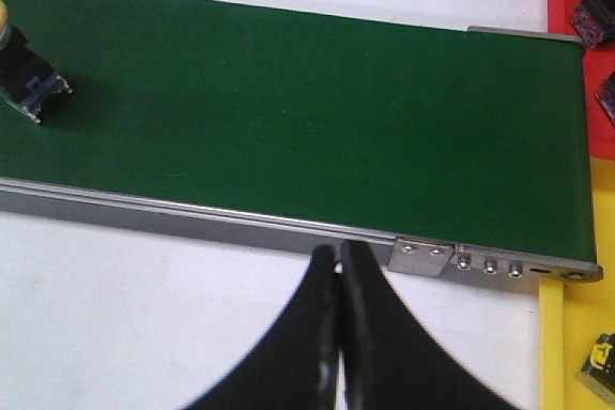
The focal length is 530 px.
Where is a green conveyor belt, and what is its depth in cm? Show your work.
Pixel: (408, 131)
Endpoints: (71, 84), (586, 153)
Span in the image = √((586 − 71)² + (153 − 84)²) = 520 px
True span ≈ 32.1 cm
Depth = focal length × true span ÷ span in the image = 530 × 32.1 ÷ 520 = 32.7 cm
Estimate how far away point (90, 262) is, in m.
0.356
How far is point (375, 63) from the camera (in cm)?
34.6
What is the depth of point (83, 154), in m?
0.315
